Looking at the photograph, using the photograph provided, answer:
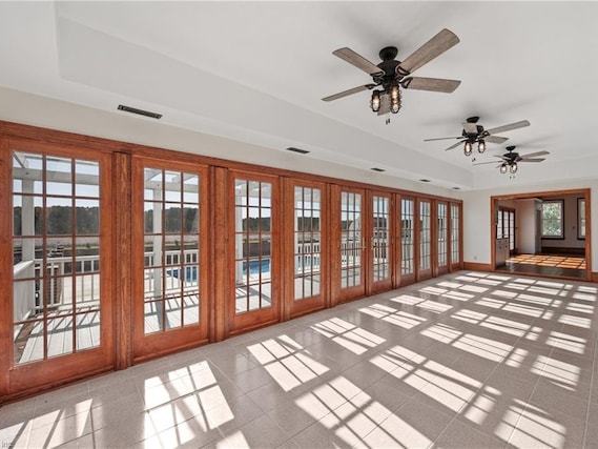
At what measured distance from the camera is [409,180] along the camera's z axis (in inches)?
262

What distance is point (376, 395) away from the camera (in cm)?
242

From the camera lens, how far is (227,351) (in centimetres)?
338

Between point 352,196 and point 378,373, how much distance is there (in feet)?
10.9

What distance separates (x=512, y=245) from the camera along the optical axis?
12014 mm

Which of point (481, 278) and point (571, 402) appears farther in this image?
point (481, 278)

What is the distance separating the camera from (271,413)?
88.7 inches

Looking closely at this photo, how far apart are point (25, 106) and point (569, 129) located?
6841 mm

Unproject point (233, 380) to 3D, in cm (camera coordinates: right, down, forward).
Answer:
(-60, 144, 276)

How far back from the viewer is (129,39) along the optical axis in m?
2.48

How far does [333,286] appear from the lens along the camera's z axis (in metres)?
5.09

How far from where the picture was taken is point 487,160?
21.5 feet

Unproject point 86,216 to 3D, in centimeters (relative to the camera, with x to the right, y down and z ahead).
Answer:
(-201, -8, 289)

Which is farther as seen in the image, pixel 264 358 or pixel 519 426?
pixel 264 358

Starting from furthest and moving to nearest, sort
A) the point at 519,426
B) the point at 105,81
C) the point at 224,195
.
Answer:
the point at 224,195 > the point at 105,81 > the point at 519,426

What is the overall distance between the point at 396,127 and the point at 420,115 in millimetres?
564

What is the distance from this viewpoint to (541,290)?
5914 millimetres

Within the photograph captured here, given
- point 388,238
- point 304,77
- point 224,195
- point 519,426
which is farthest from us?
point 388,238

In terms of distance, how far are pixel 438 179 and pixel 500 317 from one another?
3.34 meters

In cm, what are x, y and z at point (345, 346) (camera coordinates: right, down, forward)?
(55, 142, 342)

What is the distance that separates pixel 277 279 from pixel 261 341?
93cm

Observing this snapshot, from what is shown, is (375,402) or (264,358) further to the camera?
(264,358)

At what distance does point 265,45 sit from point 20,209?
248cm
